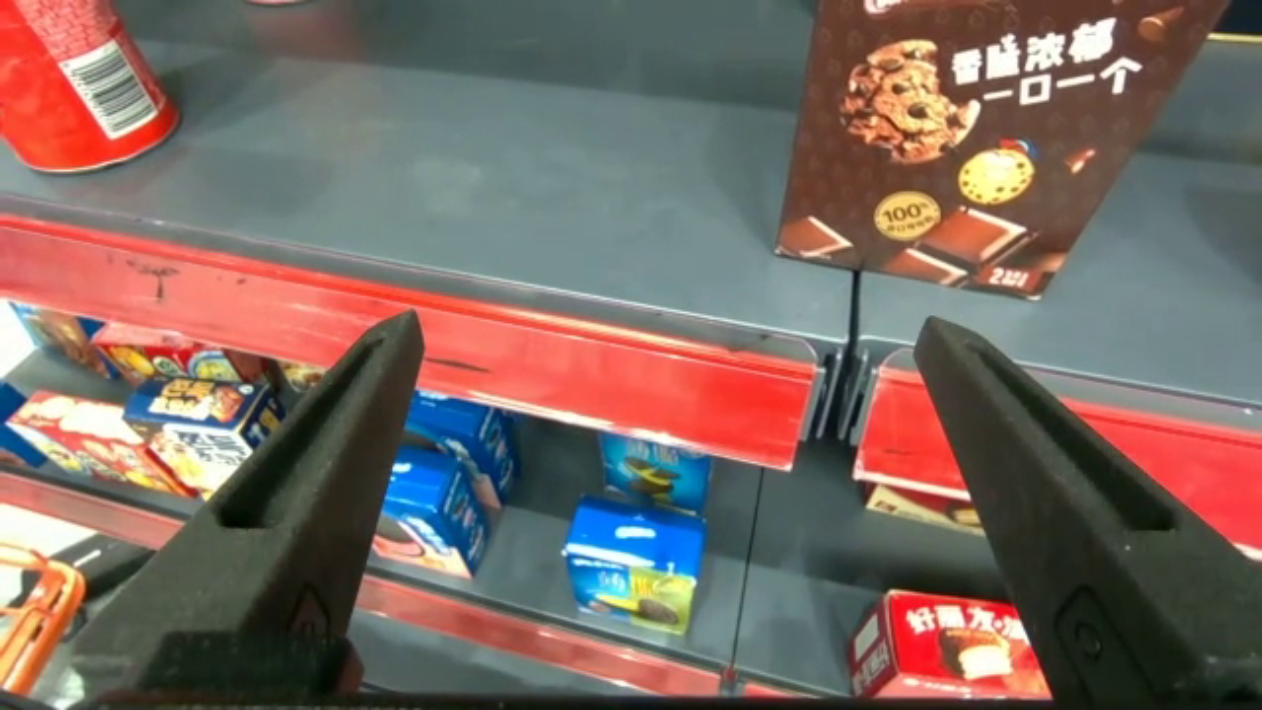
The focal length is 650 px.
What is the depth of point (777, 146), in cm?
28.5
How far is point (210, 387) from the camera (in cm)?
55.0
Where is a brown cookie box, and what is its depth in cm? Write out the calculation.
Position in the image: (979, 137)
Endpoints: (803, 101), (1133, 150)
Apparent span = sqrt((1133 - 803)**2 + (150 - 101)**2) = 334 px
Real span ~ 8.8 cm
Distance = focal length * real span / apparent span = 650 * 8.8 / 334 = 17.1 cm
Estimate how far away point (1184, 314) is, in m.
0.212
